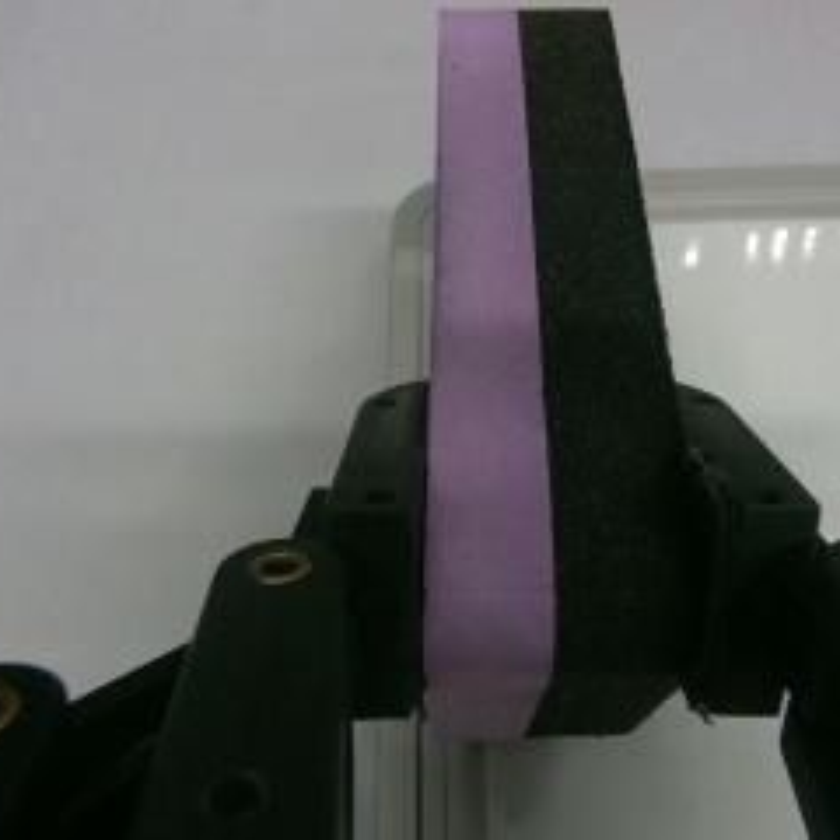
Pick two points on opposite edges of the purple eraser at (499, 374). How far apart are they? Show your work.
Actual size ≈ 1.1 cm
Edge pixels: (432, 374), (540, 374)
Size in pixels = 540 − 432 = 108 px
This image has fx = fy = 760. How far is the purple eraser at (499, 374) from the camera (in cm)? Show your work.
Distance = focal length × actual size ÷ size in pixels = 760 × 1.1 ÷ 108 = 7.7 cm
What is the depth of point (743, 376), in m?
0.162
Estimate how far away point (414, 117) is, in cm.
22.2
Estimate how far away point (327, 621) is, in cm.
6.3
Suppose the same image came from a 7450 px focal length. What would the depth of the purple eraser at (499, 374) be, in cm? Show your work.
Distance = focal length × actual size ÷ size in pixels = 7450 × 1.1 ÷ 108 = 75.9 cm
